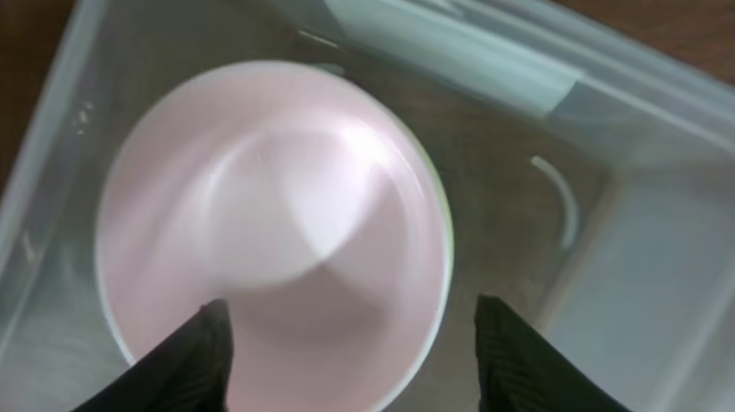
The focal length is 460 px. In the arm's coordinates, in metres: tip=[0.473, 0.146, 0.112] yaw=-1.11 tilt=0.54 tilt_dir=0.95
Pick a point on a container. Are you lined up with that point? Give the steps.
Container: at (618, 166)
Going straight down, the gripper lands at: (398, 260)
Gap right in the picture ≈ 0.082 m
Gap up in the picture ≈ 0.034 m
Picture right, in the arm's axes = (cos(yaw), sin(yaw)) = (cos(-1.11), sin(-1.11)) = (0.445, -0.896)
Picture up, in the arm's axes = (-sin(yaw), cos(yaw)) = (0.896, 0.445)
Move = gap right × picture right + gap up × picture up = 0.082 × (0.445, -0.896) + 0.034 × (0.896, 0.445) = (0.067, -0.058) m
New position = tip + move = (0.473, 0.146) + (0.067, -0.058) = (0.540, 0.088) m
Distance to move = √(0.067² + (-0.058)²) = 0.089 m
Lined up (within 0.02 m)? 0.089 ≥ 0.02, so no
